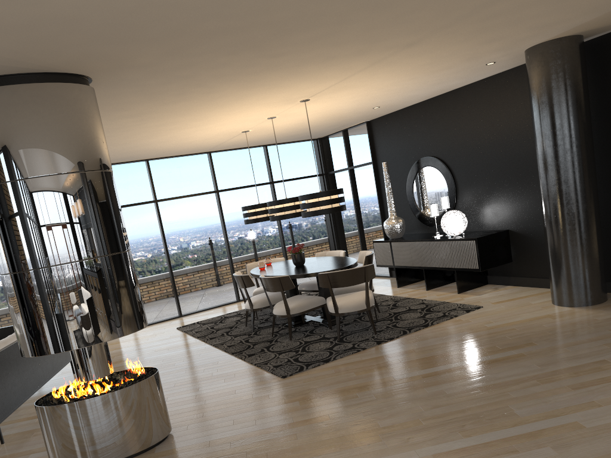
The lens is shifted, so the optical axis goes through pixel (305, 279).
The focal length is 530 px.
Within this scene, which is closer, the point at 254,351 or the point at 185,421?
the point at 185,421

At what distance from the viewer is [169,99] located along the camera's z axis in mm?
4847

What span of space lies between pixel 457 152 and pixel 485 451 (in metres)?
5.27

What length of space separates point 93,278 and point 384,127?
245 inches

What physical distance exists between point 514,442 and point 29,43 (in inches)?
141

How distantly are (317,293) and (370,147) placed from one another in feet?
8.73

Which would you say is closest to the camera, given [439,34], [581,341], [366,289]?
[439,34]

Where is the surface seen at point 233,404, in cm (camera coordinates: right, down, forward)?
(-63, 109, 457)

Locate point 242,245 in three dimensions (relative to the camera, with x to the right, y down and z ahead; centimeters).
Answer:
(-116, -62, 969)

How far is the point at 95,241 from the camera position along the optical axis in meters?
3.66

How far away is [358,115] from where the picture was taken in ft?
26.5

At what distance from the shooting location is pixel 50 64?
332 centimetres

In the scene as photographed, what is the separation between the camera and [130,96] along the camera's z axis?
449 centimetres

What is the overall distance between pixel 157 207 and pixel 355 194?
3.54 m

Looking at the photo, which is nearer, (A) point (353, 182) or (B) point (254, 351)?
(B) point (254, 351)

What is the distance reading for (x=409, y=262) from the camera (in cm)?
794

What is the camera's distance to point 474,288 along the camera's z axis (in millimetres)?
7322

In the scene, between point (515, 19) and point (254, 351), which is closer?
point (515, 19)

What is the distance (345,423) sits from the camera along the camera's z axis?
12.5 feet

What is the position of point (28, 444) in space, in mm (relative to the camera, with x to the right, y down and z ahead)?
(-2361, 1410, 4496)

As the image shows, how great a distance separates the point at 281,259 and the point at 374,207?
7.20 ft

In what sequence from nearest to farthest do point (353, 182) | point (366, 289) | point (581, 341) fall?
1. point (581, 341)
2. point (366, 289)
3. point (353, 182)

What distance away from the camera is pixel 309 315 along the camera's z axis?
7440 mm
